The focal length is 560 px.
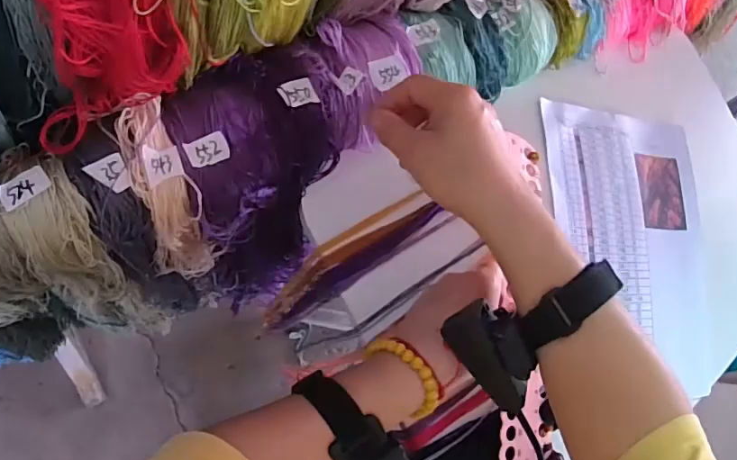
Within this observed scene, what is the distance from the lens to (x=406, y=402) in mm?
340

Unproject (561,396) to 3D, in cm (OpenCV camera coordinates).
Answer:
(12.0, 10.0, 31.2)

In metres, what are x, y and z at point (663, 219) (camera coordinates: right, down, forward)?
(0.325, -0.008, 0.546)

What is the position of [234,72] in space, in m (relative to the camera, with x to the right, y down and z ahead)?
(-0.085, -0.103, 0.345)

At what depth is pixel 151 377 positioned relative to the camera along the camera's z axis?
1.217 meters

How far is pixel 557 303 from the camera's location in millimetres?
303

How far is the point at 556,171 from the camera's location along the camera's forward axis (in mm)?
507

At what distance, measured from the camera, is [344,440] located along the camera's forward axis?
31.0 cm

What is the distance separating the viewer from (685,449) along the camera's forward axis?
25.1cm

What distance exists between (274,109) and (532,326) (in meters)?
0.209

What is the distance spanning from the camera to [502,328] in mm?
319

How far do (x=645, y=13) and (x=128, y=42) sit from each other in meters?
0.582

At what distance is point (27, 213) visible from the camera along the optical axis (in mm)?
276

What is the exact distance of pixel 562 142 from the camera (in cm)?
51.9
